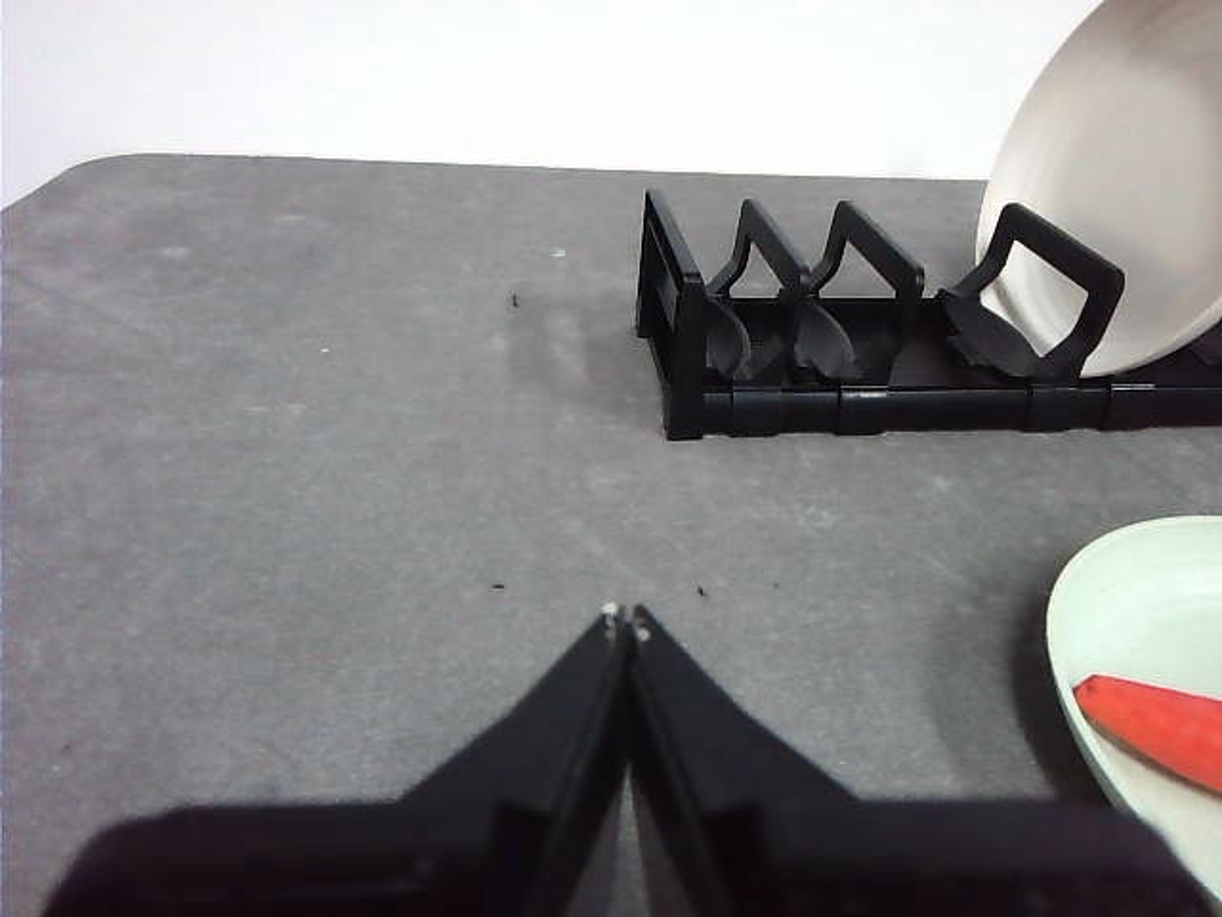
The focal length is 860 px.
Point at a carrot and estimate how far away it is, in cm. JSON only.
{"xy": [1165, 725], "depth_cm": 25.1}
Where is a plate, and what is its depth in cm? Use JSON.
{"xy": [1114, 142], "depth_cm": 45.4}
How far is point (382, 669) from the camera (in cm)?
27.7
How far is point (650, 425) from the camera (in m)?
0.409
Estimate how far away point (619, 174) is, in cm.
73.8
